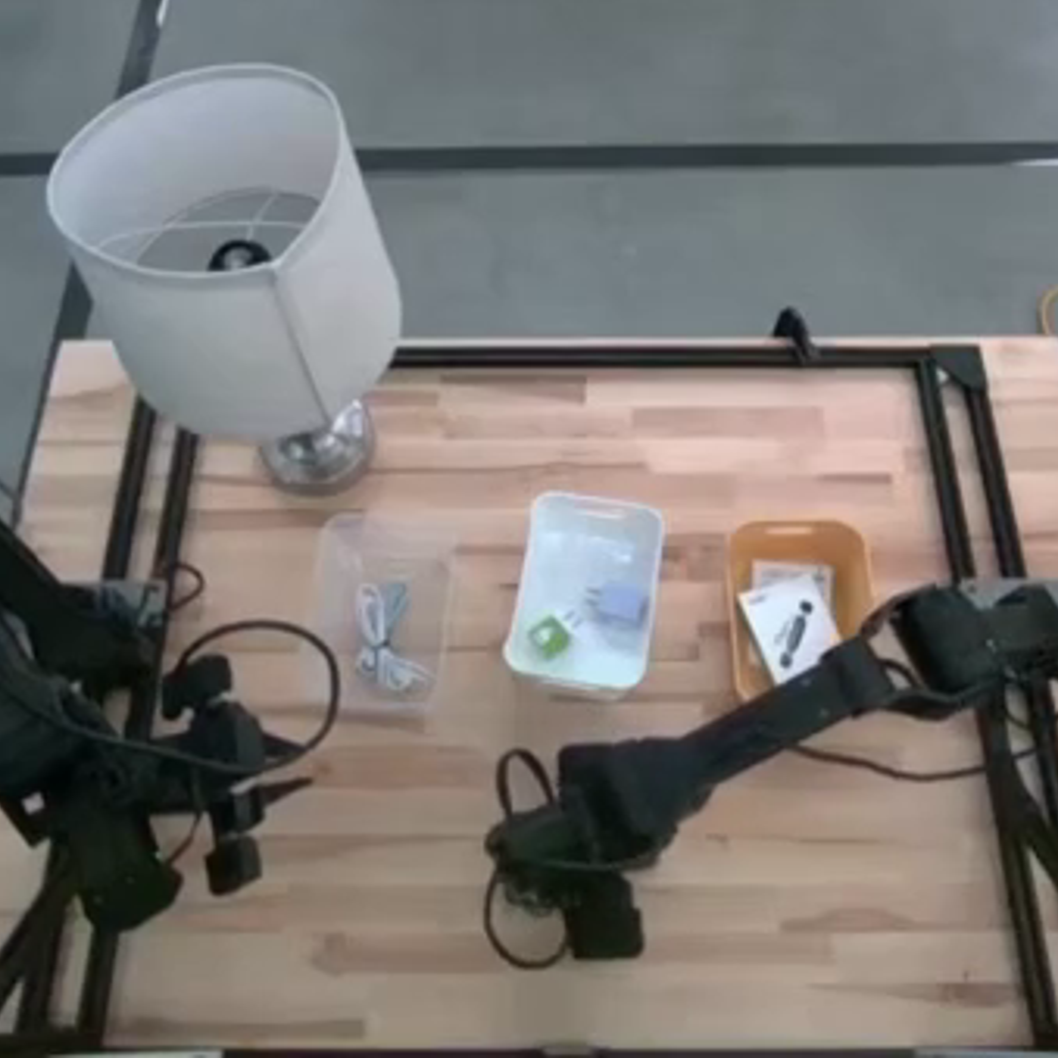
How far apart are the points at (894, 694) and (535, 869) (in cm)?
29.6
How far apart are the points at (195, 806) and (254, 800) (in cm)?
4.5
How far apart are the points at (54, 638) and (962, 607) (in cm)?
75.5
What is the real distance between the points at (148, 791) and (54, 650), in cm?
22.2
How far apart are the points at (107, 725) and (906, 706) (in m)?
0.550
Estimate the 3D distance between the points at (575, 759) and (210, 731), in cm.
33.5
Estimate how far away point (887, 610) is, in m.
0.706
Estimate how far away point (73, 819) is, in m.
0.666
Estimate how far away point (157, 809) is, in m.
0.734
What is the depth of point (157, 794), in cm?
72.9
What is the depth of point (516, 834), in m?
0.760
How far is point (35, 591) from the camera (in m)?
0.850
